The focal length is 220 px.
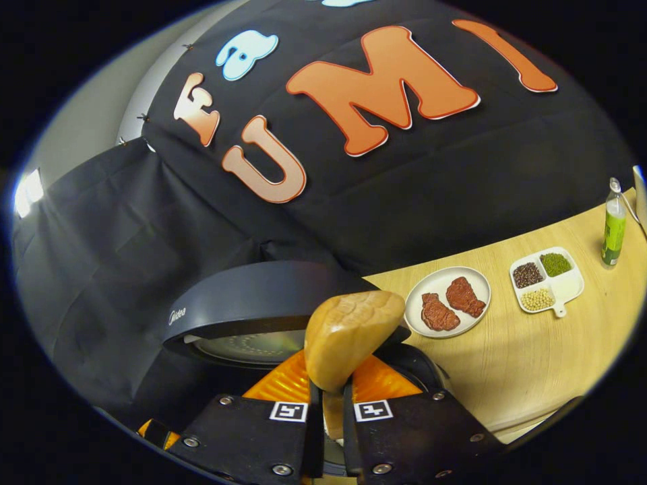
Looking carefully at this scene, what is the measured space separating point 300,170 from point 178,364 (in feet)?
3.010

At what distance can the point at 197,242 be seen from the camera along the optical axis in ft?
2.721

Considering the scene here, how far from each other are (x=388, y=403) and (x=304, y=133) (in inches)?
23.05

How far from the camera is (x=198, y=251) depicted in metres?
0.834

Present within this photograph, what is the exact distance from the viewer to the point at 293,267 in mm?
123

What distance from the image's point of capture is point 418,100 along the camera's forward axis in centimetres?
33.3

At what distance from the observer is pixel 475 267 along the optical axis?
1.472 feet

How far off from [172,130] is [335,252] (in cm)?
89.6

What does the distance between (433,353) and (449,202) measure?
1.350 ft

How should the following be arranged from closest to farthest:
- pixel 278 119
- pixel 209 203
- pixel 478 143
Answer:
pixel 478 143, pixel 278 119, pixel 209 203

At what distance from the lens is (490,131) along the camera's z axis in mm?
305

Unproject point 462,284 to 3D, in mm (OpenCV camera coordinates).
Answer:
(326, 111, 421)

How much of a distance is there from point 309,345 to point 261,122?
62.2 cm

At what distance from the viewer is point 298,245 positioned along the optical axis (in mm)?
826

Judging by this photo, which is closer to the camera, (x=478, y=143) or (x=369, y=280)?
(x=478, y=143)

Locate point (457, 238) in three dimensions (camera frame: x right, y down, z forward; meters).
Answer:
(0.388, -0.016, 0.537)

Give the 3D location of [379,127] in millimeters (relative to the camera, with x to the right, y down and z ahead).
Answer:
(125, -298, 415)

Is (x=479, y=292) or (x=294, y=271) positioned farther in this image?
(x=479, y=292)

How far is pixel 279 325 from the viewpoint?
99 mm

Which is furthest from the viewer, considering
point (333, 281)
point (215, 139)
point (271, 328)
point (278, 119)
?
point (215, 139)

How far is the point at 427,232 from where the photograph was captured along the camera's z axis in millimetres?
569

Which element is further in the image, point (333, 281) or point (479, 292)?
point (479, 292)

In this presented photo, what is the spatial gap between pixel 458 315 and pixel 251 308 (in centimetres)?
43.9
